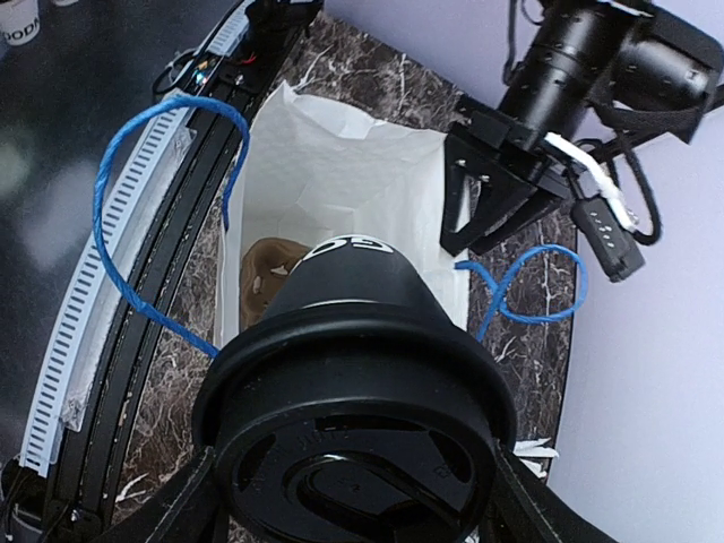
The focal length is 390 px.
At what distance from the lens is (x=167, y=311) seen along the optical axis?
0.42 metres

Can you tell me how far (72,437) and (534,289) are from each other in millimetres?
765

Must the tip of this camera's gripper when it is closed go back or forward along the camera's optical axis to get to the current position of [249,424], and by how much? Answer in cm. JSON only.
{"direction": "back", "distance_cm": 2.1}

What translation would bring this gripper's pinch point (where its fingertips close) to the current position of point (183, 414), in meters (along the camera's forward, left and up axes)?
(0.309, 0.197, -0.114)

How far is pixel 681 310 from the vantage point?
0.51m

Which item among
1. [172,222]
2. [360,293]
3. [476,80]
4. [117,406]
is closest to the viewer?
[360,293]

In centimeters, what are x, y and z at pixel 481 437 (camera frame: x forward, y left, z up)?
(7.4, -2.8, -3.5)

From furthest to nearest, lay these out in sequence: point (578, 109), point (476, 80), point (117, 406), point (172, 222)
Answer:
point (476, 80), point (172, 222), point (117, 406), point (578, 109)

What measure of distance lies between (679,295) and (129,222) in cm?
86.9

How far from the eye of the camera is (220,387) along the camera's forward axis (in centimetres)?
8.6

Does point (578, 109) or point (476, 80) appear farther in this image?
point (476, 80)

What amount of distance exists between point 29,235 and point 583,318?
955 mm

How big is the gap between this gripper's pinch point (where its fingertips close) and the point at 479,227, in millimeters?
195

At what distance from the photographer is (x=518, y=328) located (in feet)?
2.10

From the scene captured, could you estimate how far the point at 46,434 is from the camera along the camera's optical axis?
1.062ft

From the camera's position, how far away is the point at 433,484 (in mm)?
82

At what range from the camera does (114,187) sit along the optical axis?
415mm

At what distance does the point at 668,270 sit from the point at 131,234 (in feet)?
2.85

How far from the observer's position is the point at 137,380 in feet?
1.28

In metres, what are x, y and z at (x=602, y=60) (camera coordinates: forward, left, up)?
(0.181, -0.156, 0.132)

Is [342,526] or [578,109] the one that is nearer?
[342,526]

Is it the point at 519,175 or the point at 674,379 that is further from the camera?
the point at 674,379

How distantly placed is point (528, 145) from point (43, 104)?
1.903 feet

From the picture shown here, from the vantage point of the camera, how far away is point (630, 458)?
1.625ft

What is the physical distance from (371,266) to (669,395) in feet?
2.19

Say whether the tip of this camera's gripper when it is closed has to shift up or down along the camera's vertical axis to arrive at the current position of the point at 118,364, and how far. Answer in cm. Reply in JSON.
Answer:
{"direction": "down", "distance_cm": 5.5}

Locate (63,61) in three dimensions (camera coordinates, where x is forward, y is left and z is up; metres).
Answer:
(0.400, 0.422, 0.309)
